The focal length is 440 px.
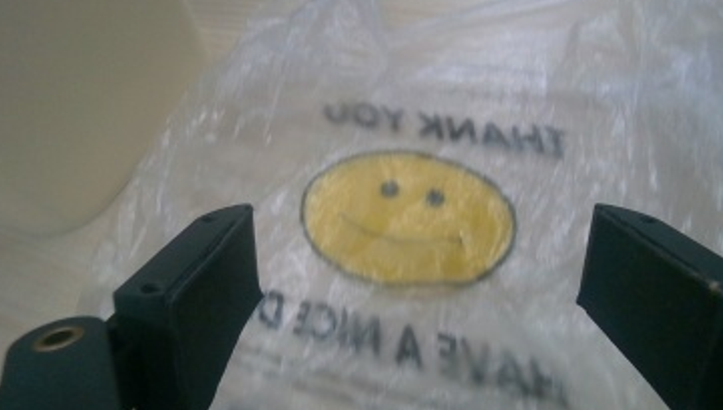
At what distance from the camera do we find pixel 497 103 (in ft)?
0.71

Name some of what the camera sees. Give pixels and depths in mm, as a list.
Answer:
- bag (406,218): 187 mm

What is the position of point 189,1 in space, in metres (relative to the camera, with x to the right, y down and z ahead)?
(-0.125, -0.149, 0.319)

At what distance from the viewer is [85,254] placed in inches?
8.01

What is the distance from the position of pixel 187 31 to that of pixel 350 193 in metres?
0.13

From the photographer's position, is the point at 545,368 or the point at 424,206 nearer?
the point at 545,368

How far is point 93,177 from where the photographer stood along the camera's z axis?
0.676 feet

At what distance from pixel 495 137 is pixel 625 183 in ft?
0.20

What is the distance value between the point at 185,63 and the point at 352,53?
0.09m

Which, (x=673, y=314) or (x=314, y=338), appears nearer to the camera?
(x=673, y=314)

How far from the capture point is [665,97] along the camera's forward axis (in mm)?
204

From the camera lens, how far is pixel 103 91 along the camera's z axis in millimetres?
199

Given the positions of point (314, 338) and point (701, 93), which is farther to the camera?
point (701, 93)

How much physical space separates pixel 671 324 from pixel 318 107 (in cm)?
19.5

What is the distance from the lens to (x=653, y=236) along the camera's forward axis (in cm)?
7.6

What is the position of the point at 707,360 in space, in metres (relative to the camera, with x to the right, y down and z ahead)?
(0.052, 0.023, 0.064)

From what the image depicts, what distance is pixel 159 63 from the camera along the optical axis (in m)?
0.23

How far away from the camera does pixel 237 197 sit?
8.21 inches
